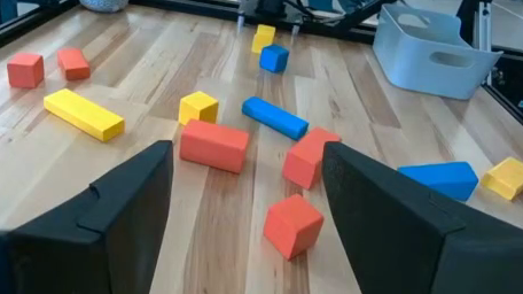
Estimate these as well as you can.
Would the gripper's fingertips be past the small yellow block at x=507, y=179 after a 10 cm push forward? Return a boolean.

False

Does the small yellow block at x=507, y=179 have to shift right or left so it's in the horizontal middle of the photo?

Left.

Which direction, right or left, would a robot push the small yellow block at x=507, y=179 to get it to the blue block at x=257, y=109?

Left.

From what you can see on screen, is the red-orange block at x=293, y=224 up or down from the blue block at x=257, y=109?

Down.

